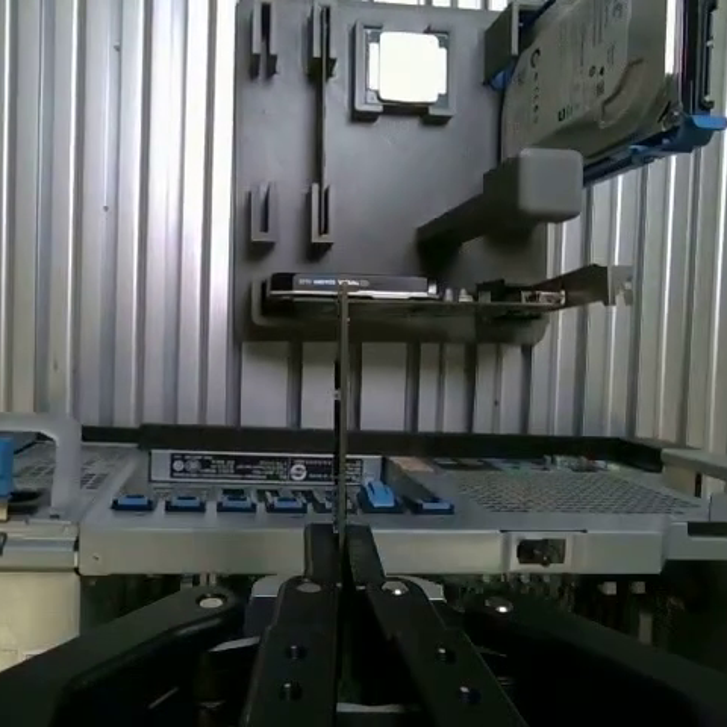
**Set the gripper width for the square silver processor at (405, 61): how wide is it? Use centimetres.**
4.9

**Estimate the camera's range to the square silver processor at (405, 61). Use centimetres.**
36.6

